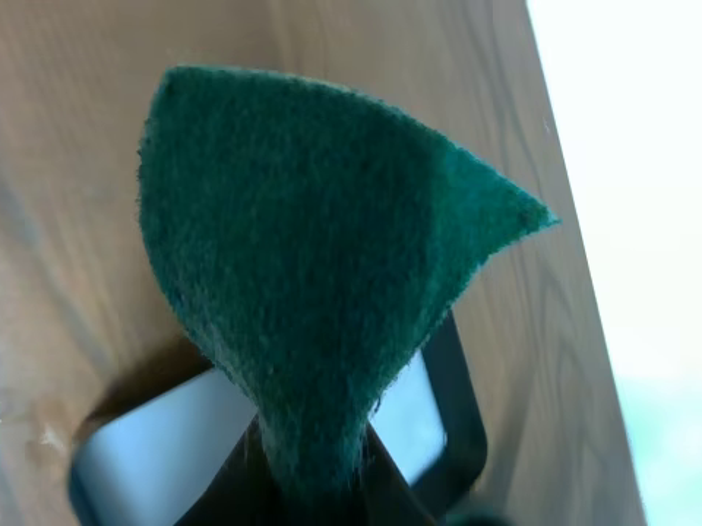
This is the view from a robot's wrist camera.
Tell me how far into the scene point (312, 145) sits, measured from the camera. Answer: 0.064 m
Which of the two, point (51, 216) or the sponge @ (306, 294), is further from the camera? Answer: point (51, 216)
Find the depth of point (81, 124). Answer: 0.242 m
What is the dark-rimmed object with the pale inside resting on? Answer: A wooden surface
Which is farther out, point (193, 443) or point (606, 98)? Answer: point (606, 98)
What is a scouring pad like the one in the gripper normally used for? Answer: Scrubbing dishes or surfaces clean
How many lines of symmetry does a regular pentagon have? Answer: A regular pentagon has five lines of symmetry.
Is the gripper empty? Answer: No, it is holding something.
